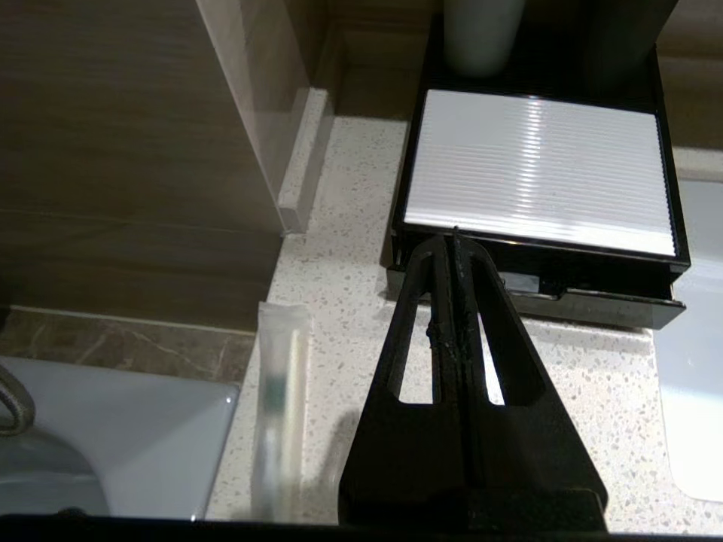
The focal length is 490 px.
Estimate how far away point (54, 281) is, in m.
0.579
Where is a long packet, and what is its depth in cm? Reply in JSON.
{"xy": [280, 406], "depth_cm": 34.6}
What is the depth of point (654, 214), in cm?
36.2
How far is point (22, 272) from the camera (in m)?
0.567
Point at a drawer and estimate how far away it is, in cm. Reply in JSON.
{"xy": [573, 301], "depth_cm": 35.2}
